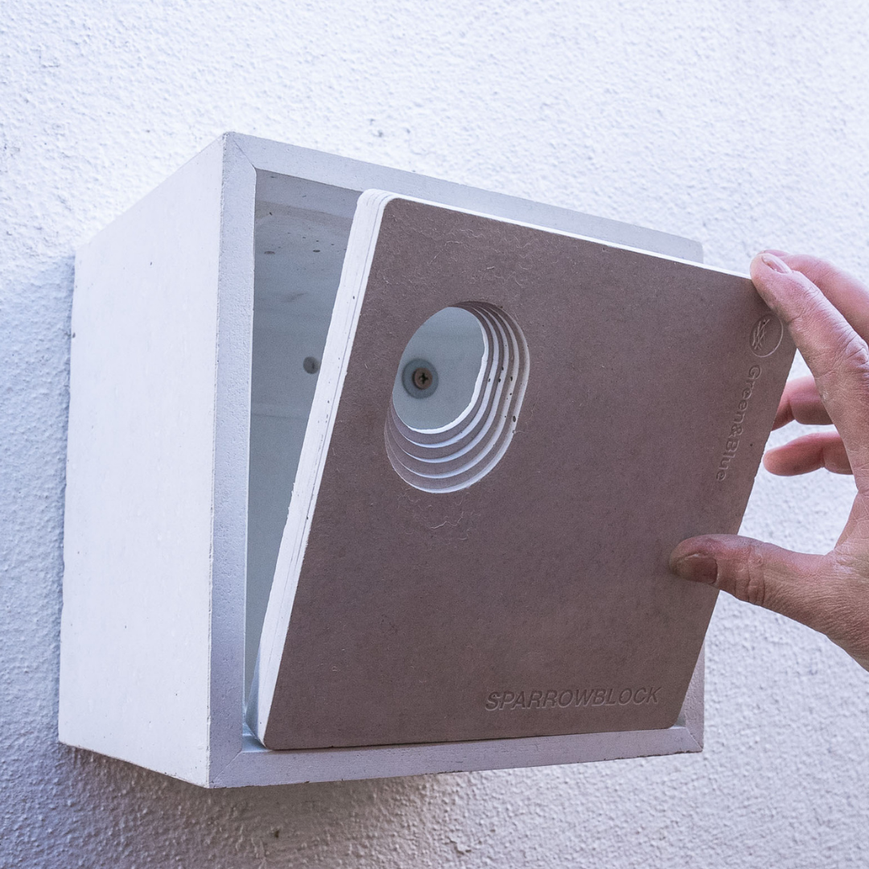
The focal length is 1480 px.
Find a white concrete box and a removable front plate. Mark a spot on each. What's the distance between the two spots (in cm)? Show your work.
White concrete box: at (231, 463), depth ≈ 45.3 cm
Removable front plate: at (535, 517), depth ≈ 47.3 cm
Gap in the image plane ≈ 9.6 cm
Depth gap = 47.3 - 45.3 = 2.0 cm
Total distance = sqrt(gap in the image plane^2 + depth gap^2) = sqrt(9.6^2 + 2.0^2) = 9.8 cm
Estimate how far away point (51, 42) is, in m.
0.58
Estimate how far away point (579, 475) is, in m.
0.47
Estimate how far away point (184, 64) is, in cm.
60.3
